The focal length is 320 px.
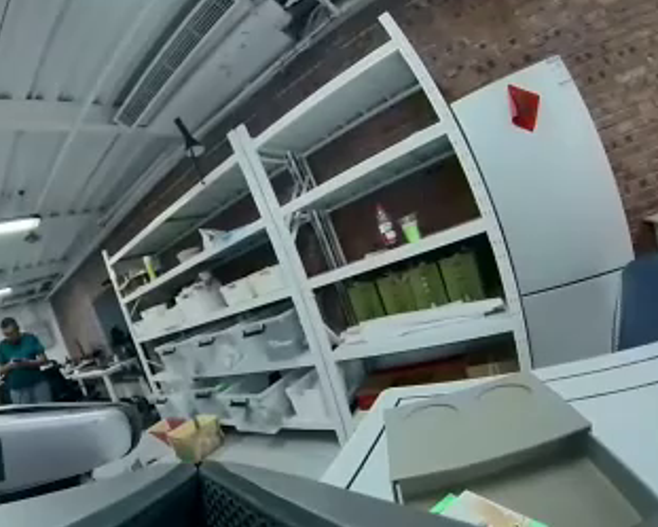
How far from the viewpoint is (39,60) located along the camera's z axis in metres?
1.239

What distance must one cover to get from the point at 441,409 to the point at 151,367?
321.9cm

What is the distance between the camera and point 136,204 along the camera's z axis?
319.8 cm

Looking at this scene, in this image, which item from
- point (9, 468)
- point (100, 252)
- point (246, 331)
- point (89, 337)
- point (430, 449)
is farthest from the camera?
point (89, 337)

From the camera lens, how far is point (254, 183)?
5.851 ft

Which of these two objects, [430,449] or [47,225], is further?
[47,225]

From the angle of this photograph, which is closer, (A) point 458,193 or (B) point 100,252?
(A) point 458,193

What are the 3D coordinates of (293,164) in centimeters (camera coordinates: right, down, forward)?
(-22.6, -70.0, 226.0)

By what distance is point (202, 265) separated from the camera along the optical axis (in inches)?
91.48

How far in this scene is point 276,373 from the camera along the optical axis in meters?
2.469

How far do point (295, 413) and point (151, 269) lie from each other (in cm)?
165.5

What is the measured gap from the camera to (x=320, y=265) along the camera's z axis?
7.737 ft

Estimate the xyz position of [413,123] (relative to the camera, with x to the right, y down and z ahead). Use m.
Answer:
(0.555, -0.854, 2.051)

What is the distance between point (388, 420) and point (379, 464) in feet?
0.222

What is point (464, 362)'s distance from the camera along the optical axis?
5.785ft

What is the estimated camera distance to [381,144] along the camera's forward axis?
7.042 feet

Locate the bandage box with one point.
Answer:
(491,521)

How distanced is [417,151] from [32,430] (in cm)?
167.7

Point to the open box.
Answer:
[599,500]
